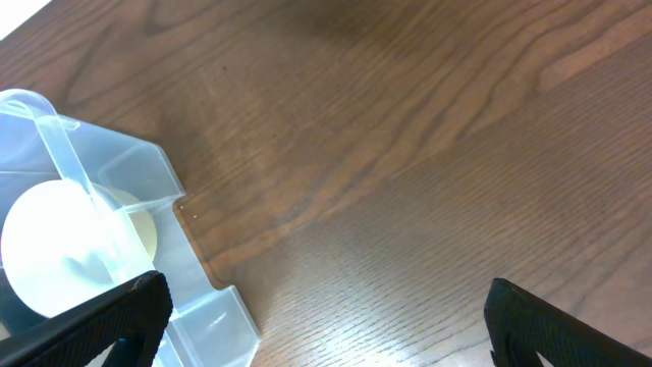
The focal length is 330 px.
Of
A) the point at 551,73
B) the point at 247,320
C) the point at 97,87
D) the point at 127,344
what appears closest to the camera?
the point at 127,344

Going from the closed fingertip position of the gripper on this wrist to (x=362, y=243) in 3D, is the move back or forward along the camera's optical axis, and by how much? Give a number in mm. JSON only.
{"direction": "forward", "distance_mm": 214}

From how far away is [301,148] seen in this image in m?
0.316

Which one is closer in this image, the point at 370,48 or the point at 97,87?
the point at 370,48

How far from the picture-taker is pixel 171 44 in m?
0.336

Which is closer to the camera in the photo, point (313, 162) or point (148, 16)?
point (313, 162)

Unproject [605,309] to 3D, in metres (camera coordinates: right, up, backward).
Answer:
(0.239, -0.107, -0.276)

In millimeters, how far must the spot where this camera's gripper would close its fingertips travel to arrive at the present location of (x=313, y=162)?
226

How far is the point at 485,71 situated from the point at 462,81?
0.069ft

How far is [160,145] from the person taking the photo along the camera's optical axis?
13.41 inches

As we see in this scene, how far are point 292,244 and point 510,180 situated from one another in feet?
0.672

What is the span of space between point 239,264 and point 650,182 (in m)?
0.366

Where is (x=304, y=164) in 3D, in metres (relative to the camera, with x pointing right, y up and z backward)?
(-0.018, 0.017, -0.316)

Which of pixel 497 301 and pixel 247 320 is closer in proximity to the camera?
pixel 497 301

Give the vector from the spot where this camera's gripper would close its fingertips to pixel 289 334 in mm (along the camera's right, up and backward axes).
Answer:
(-32, -115, -227)

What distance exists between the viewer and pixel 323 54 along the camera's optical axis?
31.1cm

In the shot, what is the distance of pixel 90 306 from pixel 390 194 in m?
0.260

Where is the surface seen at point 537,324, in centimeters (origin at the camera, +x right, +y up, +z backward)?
(4.7, -3.1, -7.2)

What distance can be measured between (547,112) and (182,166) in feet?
1.124

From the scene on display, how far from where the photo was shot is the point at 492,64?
28.7 centimetres

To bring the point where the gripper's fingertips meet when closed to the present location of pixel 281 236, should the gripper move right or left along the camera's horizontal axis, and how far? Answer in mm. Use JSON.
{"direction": "left", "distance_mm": 40}

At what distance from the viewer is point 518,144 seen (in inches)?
11.21

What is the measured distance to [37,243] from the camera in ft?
0.923

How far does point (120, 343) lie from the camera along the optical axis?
82 mm

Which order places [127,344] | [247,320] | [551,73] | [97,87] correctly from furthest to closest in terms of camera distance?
[97,87] → [247,320] → [551,73] → [127,344]

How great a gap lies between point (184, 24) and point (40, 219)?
0.732 feet

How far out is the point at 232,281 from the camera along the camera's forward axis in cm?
33.1
